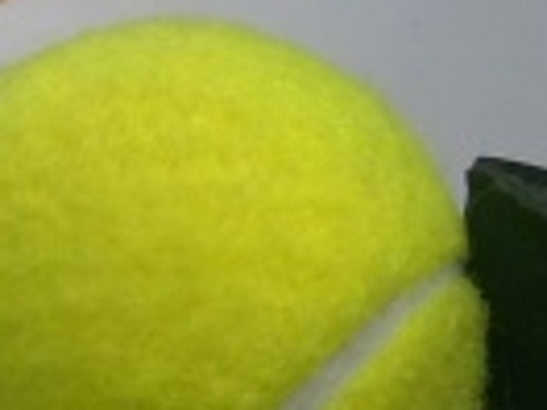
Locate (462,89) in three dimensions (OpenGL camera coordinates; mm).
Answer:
(83, 51, -439)

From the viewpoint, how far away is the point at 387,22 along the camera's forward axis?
0.470 metres

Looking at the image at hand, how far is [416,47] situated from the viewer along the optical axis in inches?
18.08

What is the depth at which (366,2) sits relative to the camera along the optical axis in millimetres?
481

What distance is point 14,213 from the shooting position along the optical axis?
6.8 centimetres

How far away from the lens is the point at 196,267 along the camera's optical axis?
0.214 feet

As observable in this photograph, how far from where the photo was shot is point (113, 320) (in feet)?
0.209

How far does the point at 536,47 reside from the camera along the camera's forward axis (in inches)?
18.67

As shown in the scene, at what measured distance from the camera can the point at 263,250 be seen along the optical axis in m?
0.067

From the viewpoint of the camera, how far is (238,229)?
0.220 ft
